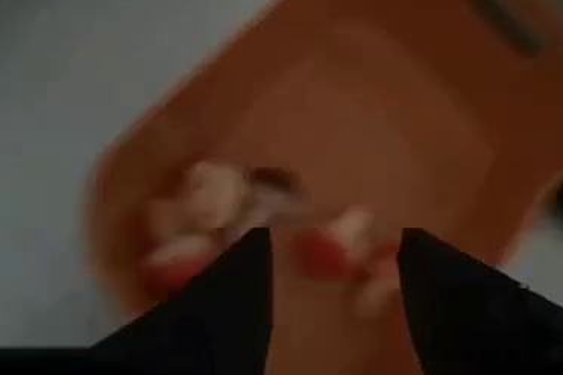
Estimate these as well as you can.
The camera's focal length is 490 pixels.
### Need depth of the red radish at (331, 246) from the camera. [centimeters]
22 cm

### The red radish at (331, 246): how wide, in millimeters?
26 mm

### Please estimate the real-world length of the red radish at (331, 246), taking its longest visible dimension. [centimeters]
4 cm

